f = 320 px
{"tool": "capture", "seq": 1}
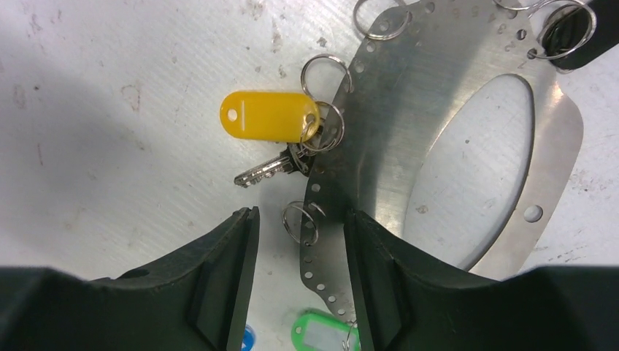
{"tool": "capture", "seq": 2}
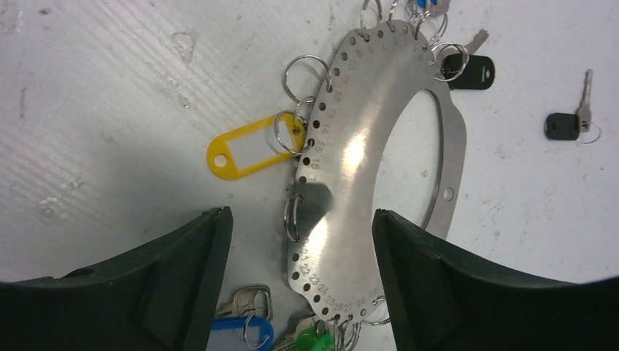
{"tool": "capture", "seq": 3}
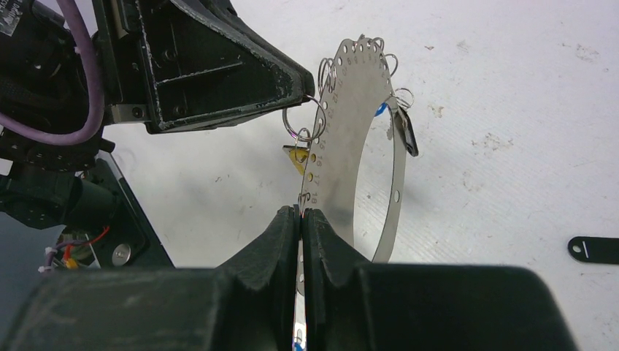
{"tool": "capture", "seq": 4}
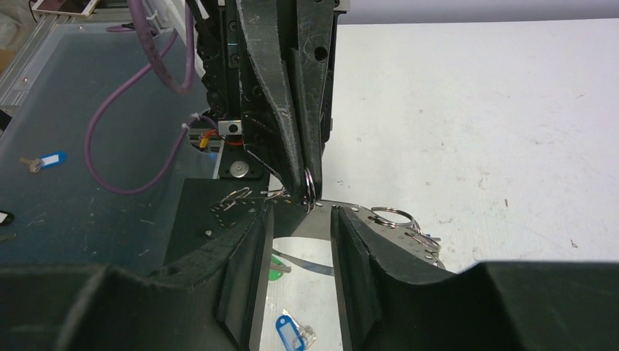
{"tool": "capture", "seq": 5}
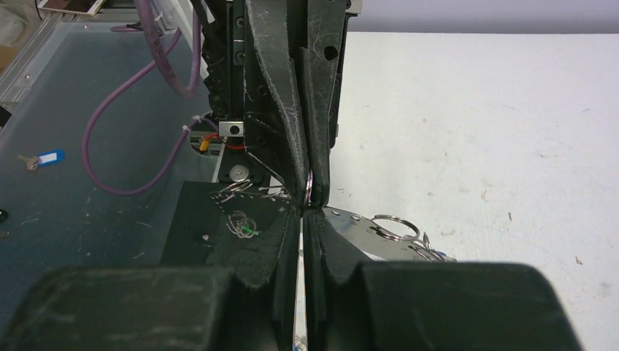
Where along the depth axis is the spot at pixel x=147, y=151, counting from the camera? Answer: It's 52.3 cm away.
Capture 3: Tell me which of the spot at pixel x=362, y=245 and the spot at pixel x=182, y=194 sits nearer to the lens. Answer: Looks like the spot at pixel x=362, y=245.
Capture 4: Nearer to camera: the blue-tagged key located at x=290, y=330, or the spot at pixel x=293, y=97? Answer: Closer: the spot at pixel x=293, y=97
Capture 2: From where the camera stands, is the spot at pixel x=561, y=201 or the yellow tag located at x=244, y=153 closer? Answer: I'd say the yellow tag located at x=244, y=153.
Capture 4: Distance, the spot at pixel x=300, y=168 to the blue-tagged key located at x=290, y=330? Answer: The distance is about 30.5 cm.
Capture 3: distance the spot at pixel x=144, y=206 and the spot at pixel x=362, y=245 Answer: About 30.8 cm.
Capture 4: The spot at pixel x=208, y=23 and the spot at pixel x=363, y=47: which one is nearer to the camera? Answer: Closer: the spot at pixel x=208, y=23
